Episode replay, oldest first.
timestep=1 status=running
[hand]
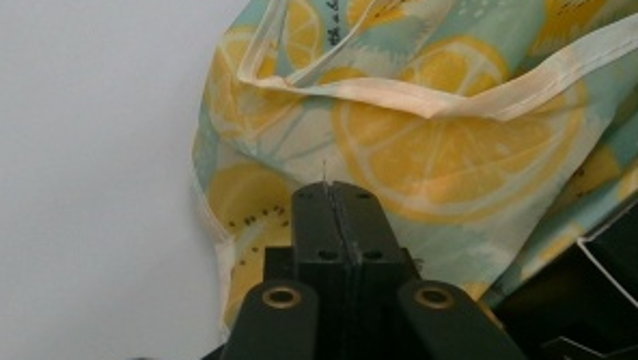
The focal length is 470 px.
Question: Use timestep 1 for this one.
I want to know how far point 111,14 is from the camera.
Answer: 191 millimetres

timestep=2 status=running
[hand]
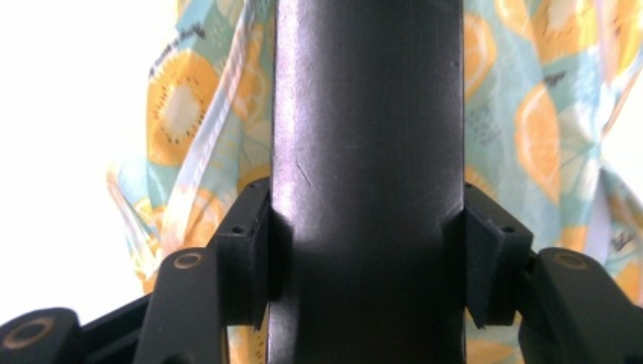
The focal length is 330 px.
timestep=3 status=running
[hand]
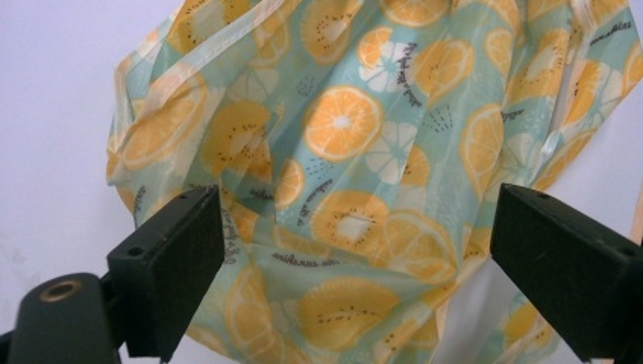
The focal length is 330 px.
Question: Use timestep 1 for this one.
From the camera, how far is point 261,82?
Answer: 110 millimetres

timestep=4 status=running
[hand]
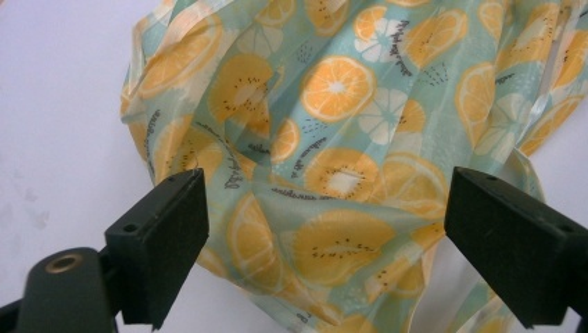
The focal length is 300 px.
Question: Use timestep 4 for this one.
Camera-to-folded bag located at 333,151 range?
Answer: 197 millimetres

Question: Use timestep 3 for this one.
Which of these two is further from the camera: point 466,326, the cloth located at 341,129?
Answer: The cloth located at 341,129

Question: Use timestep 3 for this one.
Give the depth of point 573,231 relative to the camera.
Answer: 68 millimetres

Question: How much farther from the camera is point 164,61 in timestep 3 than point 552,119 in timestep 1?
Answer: 50 millimetres

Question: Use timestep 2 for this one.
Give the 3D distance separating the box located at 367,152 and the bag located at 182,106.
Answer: 84 millimetres

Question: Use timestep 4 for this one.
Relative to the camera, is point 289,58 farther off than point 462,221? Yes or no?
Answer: Yes

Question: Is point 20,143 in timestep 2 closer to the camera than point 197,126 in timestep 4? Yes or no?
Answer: No

